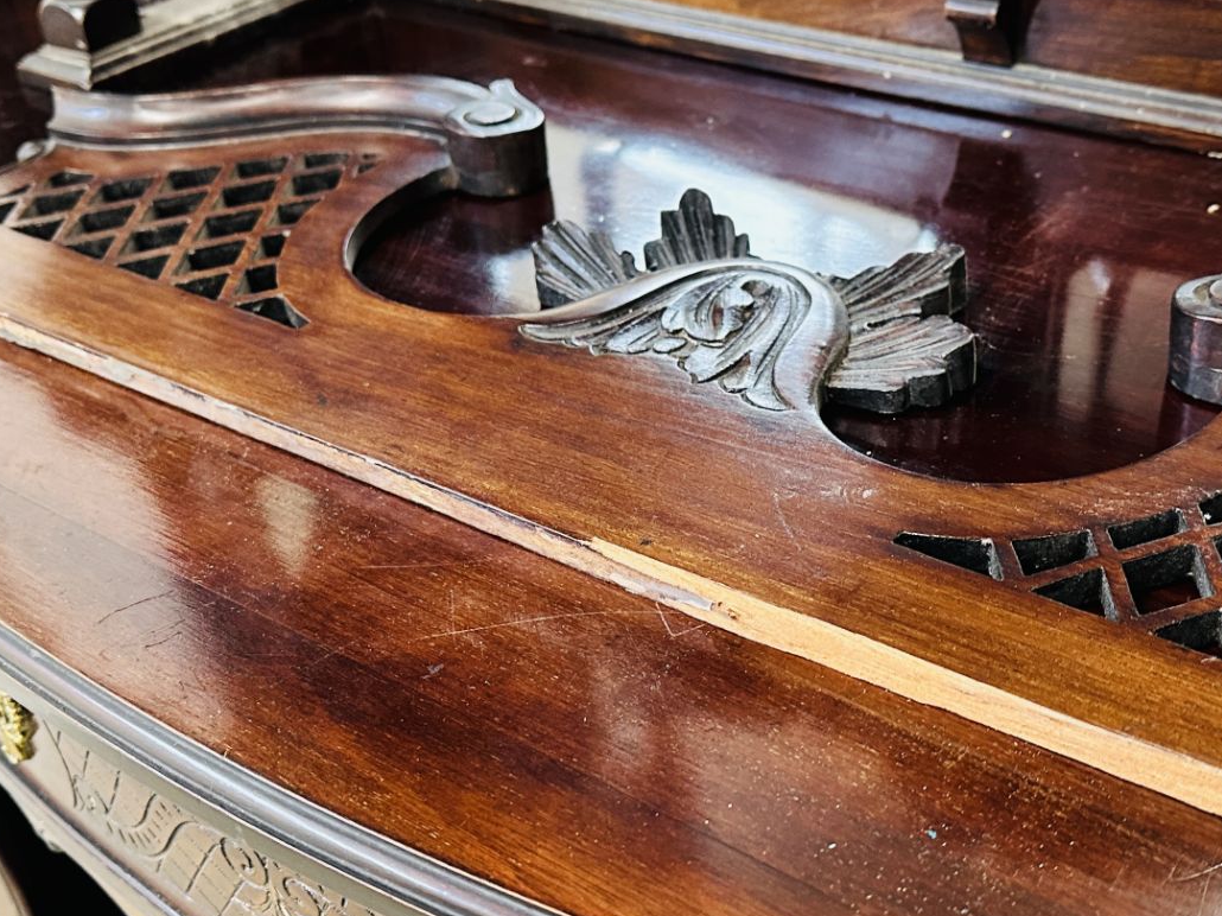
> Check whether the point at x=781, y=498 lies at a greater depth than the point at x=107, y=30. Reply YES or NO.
NO
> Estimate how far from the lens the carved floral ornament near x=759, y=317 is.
0.794m
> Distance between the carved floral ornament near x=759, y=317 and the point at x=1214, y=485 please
0.182m
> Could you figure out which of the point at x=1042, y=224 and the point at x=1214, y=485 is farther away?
the point at x=1042, y=224
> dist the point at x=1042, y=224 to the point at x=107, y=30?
0.473m
